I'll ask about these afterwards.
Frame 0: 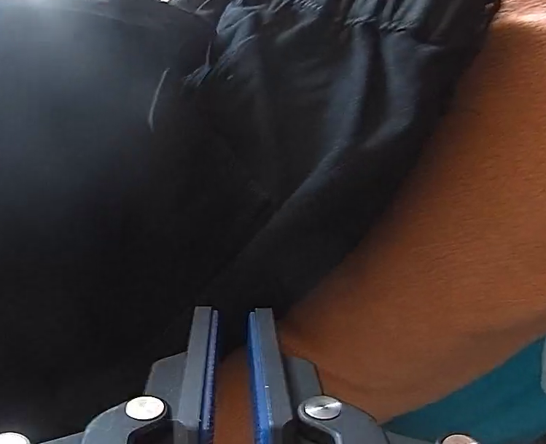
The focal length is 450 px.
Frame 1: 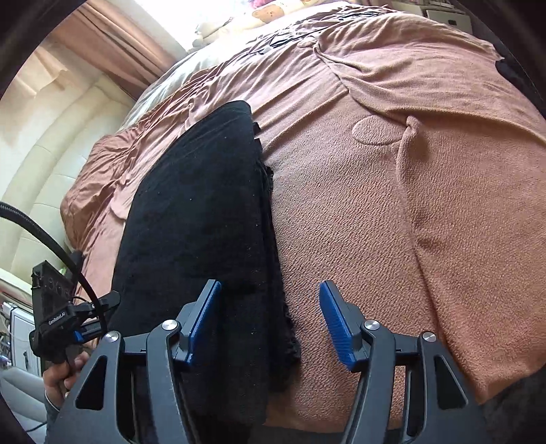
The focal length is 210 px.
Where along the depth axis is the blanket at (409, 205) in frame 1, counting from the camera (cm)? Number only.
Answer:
13.6
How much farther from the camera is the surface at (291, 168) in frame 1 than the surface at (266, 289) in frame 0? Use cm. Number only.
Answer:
7.4
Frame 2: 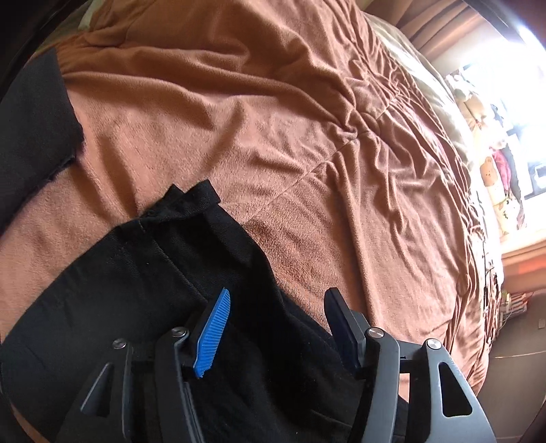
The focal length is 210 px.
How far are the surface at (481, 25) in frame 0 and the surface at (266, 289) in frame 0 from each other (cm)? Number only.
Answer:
10.7
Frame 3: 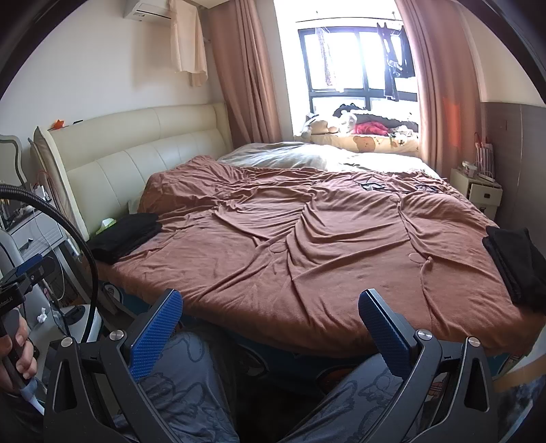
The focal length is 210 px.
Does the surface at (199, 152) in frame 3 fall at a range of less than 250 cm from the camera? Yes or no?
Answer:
Yes.
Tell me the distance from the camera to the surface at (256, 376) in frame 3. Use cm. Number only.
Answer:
47.8
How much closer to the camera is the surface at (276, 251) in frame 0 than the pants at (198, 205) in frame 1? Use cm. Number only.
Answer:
5.5
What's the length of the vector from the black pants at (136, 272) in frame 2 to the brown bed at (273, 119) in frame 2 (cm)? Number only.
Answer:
18.5
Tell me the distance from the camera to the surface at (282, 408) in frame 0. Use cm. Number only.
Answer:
8.3
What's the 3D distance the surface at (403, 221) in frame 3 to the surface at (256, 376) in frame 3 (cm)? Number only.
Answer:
62.0
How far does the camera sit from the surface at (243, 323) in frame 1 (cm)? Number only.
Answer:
13.6
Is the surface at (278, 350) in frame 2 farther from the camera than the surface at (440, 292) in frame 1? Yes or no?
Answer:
Yes.
